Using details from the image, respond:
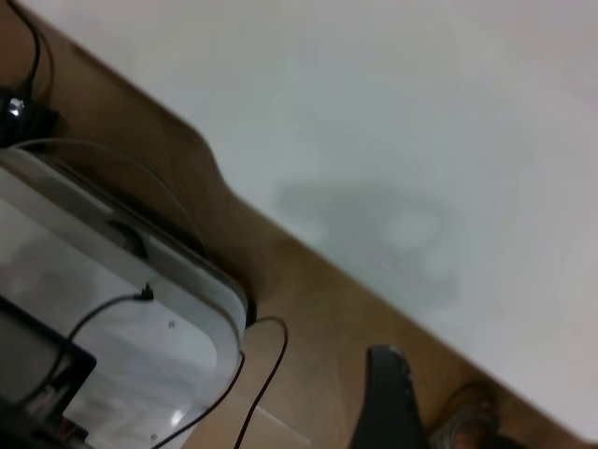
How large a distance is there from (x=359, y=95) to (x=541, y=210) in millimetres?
175

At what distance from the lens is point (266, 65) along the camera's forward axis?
0.45m

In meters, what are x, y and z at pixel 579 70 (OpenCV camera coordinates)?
(0.226, -0.125, 0.453)

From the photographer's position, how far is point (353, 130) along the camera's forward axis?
45.7 cm

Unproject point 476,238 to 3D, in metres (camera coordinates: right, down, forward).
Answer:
(0.150, 0.007, 0.467)

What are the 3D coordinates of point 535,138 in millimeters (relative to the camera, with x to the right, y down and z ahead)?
(193, -72, 459)

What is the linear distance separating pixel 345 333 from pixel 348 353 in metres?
0.05

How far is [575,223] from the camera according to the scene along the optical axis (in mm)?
466

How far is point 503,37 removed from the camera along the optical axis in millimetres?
450

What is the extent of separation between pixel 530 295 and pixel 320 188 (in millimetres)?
194

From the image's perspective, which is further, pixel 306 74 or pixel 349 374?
pixel 349 374

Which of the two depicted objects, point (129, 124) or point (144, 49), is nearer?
point (144, 49)

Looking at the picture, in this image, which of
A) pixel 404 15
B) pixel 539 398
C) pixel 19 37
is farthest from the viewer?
pixel 19 37

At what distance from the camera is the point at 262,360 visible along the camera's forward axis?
1.32 metres

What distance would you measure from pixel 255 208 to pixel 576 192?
26.0 centimetres

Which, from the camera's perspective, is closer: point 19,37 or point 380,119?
point 380,119

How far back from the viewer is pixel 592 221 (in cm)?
46.6

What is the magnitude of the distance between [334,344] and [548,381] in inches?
33.63

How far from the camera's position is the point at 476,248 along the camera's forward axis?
0.47m

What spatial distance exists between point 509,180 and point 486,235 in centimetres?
4.8

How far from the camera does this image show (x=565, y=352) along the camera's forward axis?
0.48m

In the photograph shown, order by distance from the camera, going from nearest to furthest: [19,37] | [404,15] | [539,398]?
1. [404,15]
2. [539,398]
3. [19,37]

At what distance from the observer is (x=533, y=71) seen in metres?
0.45
